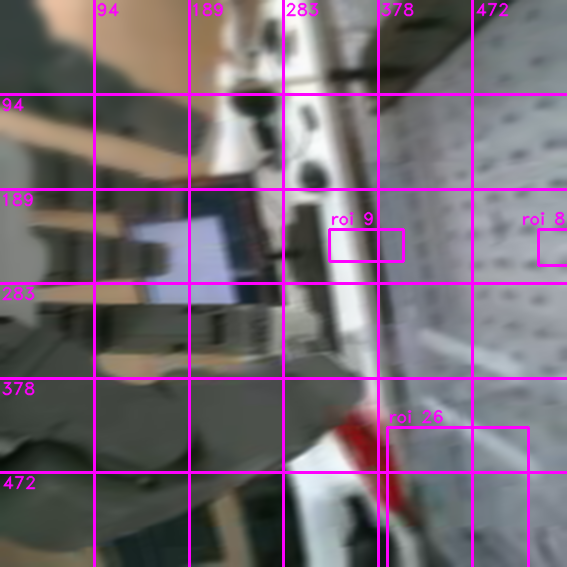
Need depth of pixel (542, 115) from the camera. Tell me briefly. Roughly 20.5 cm.
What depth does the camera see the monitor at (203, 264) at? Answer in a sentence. I'd say 105.1 cm.
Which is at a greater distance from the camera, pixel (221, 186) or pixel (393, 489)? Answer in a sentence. Pixel (221, 186) is the farther one.
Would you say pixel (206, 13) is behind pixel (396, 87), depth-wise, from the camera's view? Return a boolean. true
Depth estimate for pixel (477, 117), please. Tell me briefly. Somewhere near 25.1 cm.
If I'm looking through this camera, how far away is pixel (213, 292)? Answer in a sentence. It's about 106.7 cm away.
